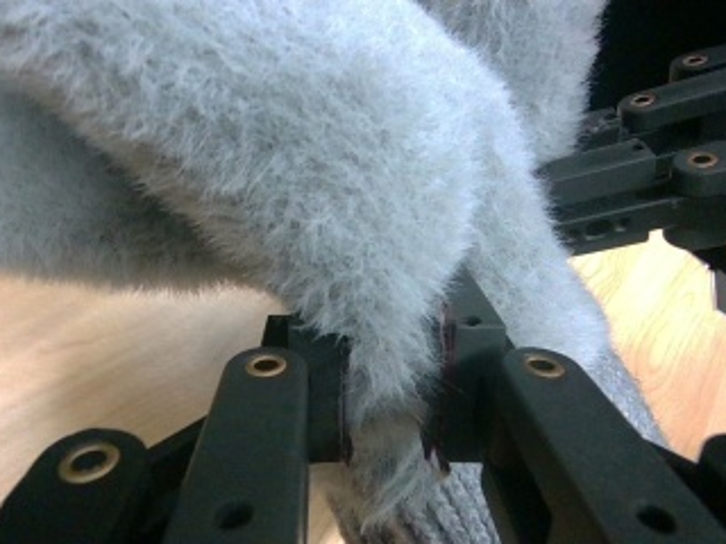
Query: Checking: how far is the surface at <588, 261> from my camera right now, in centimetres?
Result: 36.4 centimetres
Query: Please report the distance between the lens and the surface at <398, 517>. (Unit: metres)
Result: 0.086 metres
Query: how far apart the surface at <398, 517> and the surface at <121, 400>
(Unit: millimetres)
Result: 158 millimetres
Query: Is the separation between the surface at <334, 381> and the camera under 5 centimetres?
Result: no
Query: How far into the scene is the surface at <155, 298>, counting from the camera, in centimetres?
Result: 22.8 centimetres
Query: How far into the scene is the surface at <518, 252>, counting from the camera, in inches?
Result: 4.3 inches
